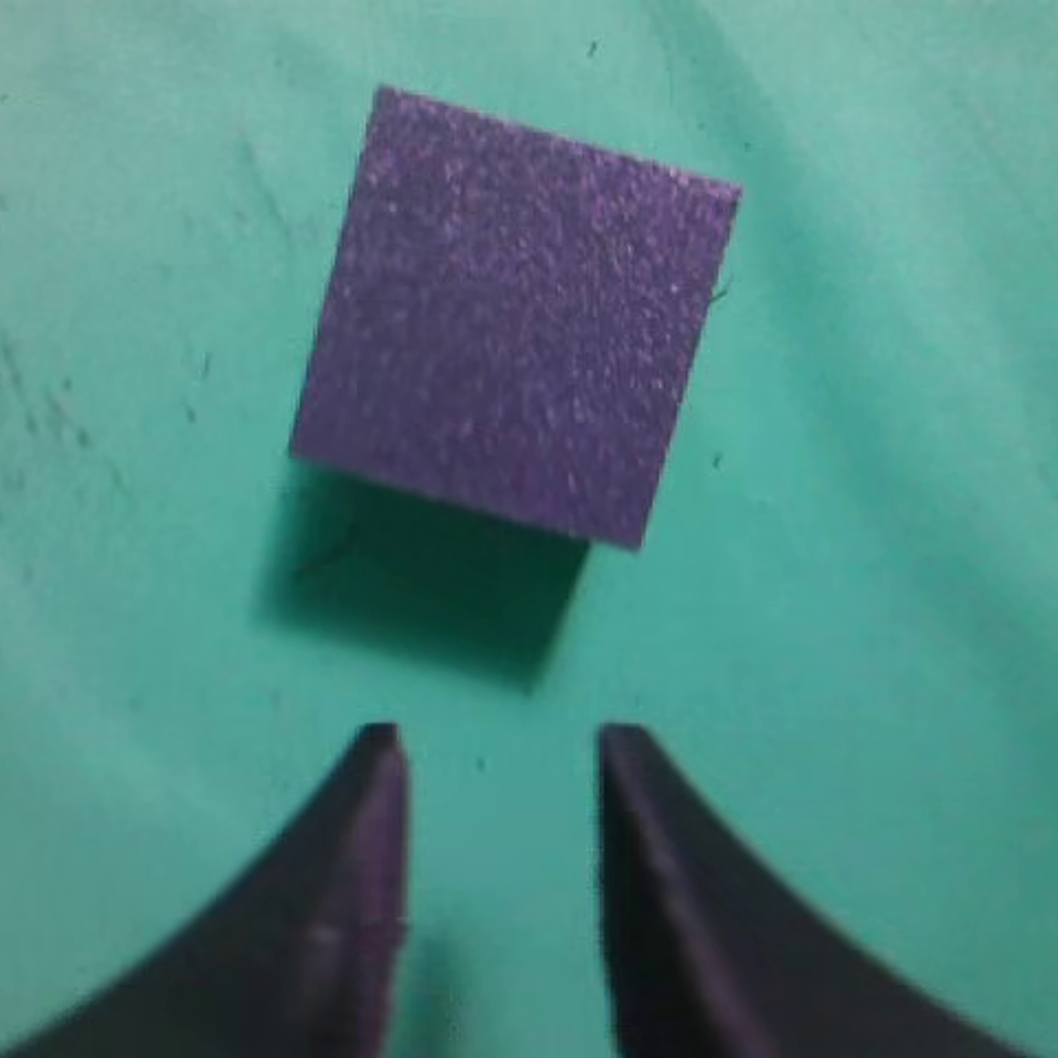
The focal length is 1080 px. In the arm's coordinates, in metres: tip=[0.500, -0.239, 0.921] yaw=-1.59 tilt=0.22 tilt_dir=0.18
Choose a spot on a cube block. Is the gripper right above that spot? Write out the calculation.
Cube block: at (516, 307)
Where the gripper would land: (505, 515)
Gap right in the image ≈ 0.002 m
Gap up in the image ≈ 0.043 m
Image right, in the arm's axes = (cos(yaw), sin(yaw)) = (cos(-1.59), sin(-1.59)) = (-0.019, -1.000)
Image up, in the arm's axes = (-sin(yaw), cos(yaw)) = (1.000, -0.019)
Move = gap right × image right + gap up × image up = 0.002 × (-0.019, -1.000) + 0.043 × (1.000, -0.019) = (0.043, -0.003) m
Target = tip + move = (0.500, -0.239) + (0.043, -0.003) = (0.543, -0.242) m
Distance to move = √(0.043² + (-0.003)²) = 0.043 m
Lined up (within 0.02 m)? 0.043 ≥ 0.02, so no
